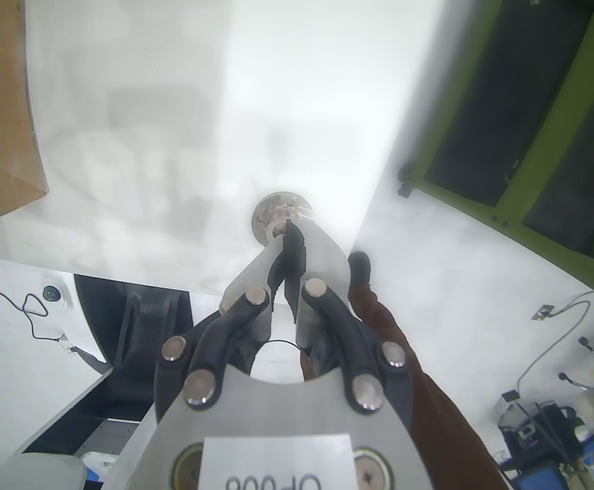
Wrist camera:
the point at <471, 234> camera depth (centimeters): 93.7
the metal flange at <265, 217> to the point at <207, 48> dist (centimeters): 12.4
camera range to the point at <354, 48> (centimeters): 13.9
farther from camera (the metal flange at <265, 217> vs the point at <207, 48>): metal flange at <265, 217>
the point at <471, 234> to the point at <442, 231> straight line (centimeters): 14.9
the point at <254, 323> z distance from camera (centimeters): 8.1
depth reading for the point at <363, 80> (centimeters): 14.8
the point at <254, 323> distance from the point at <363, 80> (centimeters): 16.8
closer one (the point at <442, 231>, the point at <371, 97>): point at <371, 97>
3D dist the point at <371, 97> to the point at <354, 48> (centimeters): 3.2
